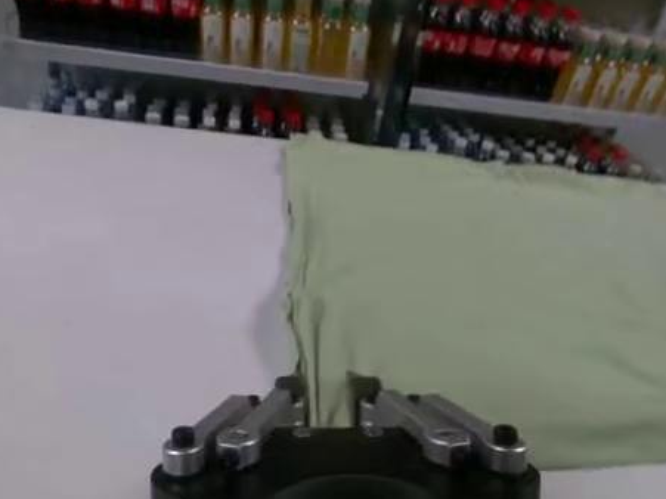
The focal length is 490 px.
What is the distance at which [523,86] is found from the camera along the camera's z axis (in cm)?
135.6

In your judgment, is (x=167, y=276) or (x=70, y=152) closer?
(x=167, y=276)

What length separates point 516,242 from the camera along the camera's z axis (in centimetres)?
48.0

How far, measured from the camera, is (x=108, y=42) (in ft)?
3.716

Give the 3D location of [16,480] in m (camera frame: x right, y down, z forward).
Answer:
(-0.148, 0.108, 0.213)

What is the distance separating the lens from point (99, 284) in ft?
1.100

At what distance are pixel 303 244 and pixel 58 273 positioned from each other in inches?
7.42

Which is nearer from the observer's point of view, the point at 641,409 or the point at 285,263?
the point at 641,409

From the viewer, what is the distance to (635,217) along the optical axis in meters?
0.571

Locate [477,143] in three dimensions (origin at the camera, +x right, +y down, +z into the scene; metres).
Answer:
(0.418, -0.307, 1.450)

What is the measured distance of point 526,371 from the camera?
33.0cm

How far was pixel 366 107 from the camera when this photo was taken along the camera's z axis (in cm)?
127.1

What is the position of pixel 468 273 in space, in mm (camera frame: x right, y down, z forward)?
(115, 21, 422)

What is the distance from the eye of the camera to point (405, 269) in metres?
0.409

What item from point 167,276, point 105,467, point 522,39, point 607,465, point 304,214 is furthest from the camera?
point 522,39

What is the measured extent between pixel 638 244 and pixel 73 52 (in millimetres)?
1183

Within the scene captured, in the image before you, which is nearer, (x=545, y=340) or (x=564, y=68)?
(x=545, y=340)

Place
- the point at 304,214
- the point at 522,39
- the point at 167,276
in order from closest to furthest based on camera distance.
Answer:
the point at 167,276
the point at 304,214
the point at 522,39

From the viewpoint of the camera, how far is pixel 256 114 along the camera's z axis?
51.60 inches

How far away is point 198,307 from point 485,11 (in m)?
1.216

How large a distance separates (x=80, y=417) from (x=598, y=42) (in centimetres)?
150.0

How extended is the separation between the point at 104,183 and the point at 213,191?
10.3cm

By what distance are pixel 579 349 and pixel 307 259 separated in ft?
0.696
